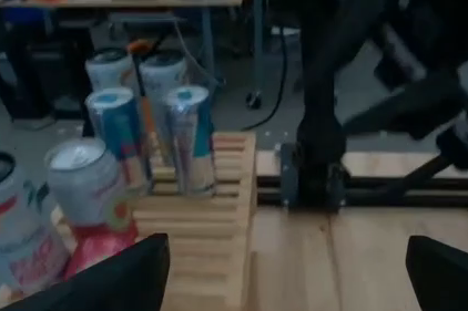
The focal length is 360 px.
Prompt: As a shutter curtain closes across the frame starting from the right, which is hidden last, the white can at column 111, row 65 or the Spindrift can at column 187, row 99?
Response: the white can

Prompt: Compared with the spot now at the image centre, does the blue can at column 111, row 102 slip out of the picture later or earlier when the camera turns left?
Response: later

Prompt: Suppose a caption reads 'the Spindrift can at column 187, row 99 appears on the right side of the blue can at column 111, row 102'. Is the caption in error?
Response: no

